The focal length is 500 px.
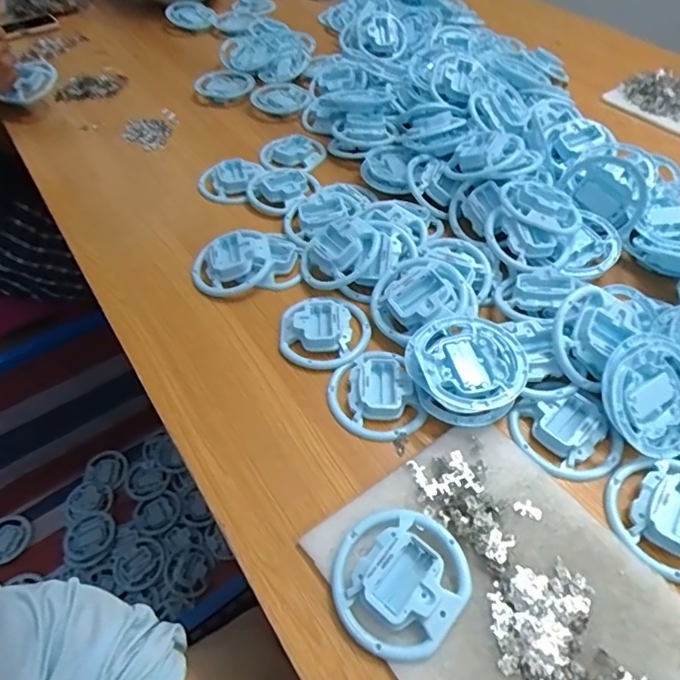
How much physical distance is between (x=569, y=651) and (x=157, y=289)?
53.4 cm

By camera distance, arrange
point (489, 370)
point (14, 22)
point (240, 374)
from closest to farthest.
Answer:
1. point (489, 370)
2. point (240, 374)
3. point (14, 22)

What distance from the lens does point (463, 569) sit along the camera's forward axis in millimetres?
386

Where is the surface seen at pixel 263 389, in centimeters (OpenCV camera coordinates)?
(-8.0, 5.1, 52.1)

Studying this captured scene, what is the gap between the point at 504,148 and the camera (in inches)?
25.23

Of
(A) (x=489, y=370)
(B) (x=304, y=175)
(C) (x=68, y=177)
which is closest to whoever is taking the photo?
(A) (x=489, y=370)

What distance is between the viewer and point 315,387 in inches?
20.34

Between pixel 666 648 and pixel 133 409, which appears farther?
pixel 133 409

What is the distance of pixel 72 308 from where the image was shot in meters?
0.989

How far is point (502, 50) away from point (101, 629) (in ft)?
3.484

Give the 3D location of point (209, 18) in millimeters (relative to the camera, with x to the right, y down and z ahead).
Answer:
(-283, -697, 1082)

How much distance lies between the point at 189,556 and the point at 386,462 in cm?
75.5

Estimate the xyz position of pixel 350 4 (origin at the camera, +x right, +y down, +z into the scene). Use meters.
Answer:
(0.021, -0.693, 1.030)

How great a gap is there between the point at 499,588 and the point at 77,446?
1017 mm

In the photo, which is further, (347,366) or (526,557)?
(347,366)

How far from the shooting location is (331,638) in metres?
0.372

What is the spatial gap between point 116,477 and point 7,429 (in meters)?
0.262

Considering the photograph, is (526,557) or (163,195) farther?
(163,195)

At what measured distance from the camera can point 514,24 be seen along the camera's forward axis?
4.405 ft

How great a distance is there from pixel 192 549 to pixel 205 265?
0.706 meters

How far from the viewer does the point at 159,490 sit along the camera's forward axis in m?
1.128

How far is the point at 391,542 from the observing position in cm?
38.7

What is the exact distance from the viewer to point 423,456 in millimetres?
456
